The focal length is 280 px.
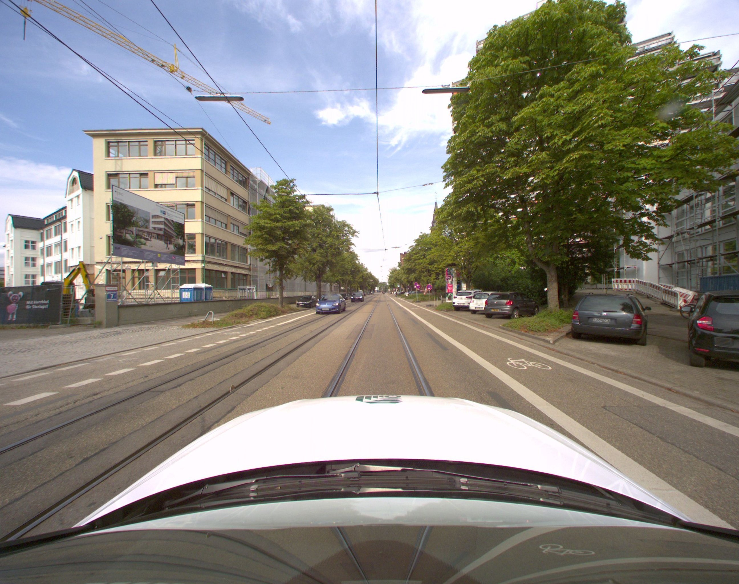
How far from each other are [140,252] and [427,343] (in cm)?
1650

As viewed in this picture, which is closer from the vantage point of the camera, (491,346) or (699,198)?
(491,346)

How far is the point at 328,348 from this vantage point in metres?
7.49

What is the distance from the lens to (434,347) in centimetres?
745

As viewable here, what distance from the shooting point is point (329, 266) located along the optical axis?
41211mm

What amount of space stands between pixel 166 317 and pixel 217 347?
11202 mm

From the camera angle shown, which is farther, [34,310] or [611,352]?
[34,310]

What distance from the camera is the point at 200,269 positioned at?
1311 inches

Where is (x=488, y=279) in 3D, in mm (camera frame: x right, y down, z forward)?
(13040, -1233, 31593)

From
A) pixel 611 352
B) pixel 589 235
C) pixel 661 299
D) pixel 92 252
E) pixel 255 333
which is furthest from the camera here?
pixel 92 252

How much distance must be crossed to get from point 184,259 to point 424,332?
17.2 m

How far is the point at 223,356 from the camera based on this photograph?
22.3ft

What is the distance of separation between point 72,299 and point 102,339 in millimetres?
7977

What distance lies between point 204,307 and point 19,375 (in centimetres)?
1483

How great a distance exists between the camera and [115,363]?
651 cm

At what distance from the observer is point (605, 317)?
7.74 meters

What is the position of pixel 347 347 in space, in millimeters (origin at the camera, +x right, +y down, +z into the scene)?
(-751, 1562, 7684)

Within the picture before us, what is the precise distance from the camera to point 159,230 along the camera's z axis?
54.4 ft

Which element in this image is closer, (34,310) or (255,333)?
(255,333)

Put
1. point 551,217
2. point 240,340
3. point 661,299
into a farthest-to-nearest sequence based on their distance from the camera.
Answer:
point 661,299, point 551,217, point 240,340

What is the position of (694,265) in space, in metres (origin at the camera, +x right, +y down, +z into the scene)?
(23.91, -1.82, 20.69)

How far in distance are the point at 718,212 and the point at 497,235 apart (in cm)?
1344

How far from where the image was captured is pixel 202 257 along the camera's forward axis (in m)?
33.6
